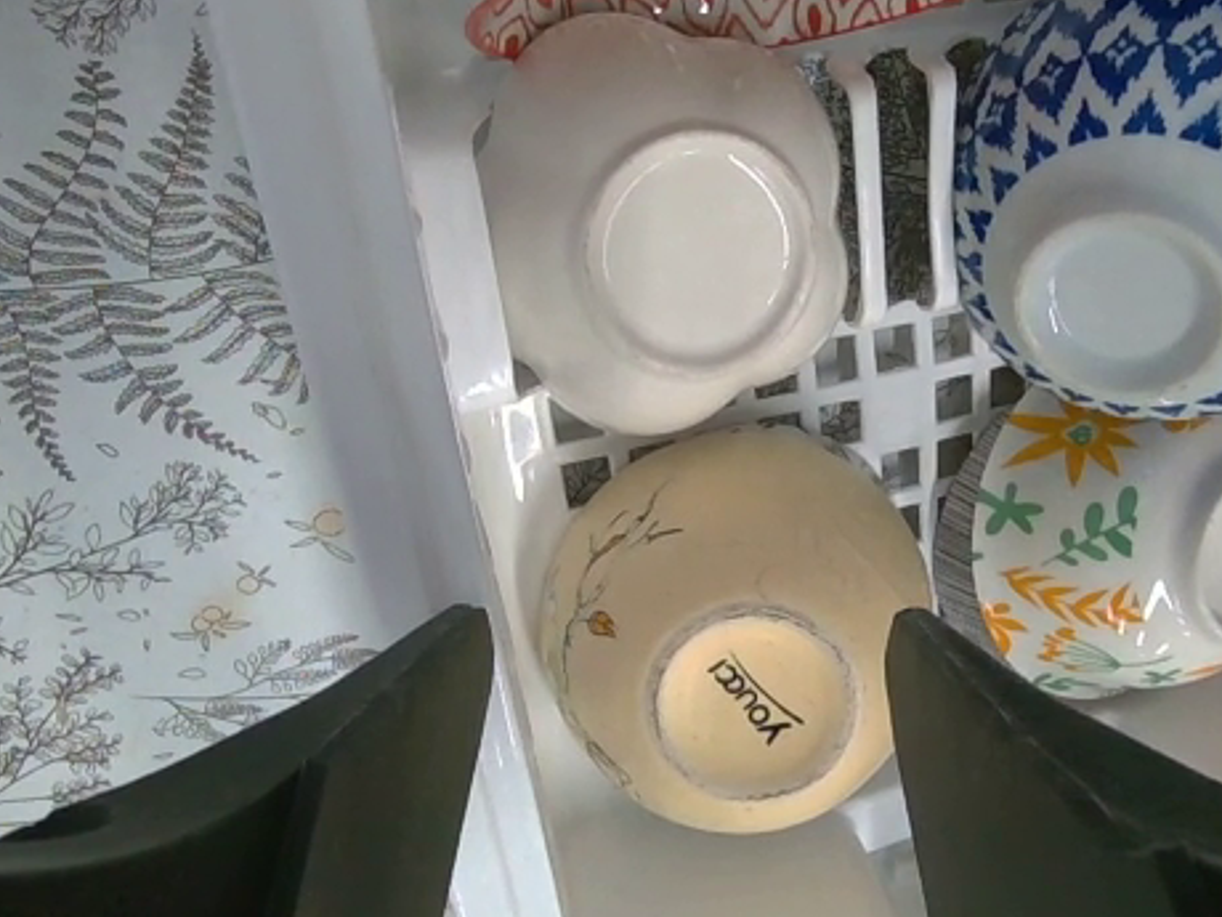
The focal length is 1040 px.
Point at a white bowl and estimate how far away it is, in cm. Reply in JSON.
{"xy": [660, 168], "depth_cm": 20.9}
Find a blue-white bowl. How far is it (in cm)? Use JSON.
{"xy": [1202, 150], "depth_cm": 21.0}
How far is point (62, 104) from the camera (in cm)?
23.1
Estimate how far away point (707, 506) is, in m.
0.25
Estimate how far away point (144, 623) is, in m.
0.28
